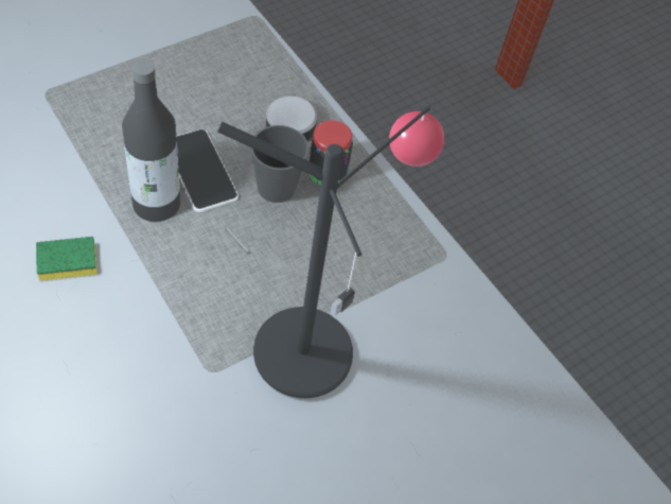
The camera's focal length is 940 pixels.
**Question:** Guess how far the plug at (342, 301) is from the lens.
**Answer:** 103 centimetres

**Question:** Can you tell me whether the ball at (418, 140) or the bottle at (151, 149) is closer to the camera?
**Answer:** The ball

**Question:** how far away is the cup at (278, 178) from the camera in this shot
**Answer:** 143 centimetres

**Question:** Which is the closer of the two, the spot at (430, 275) or the spot at (305, 164)?
**Answer:** The spot at (305, 164)

**Question:** I want the one farther from the camera, the spot at (581, 305) or the spot at (419, 479).
**Answer:** The spot at (581, 305)

**Question:** From the camera, how far is the spot at (567, 494)?
**Answer:** 127 centimetres

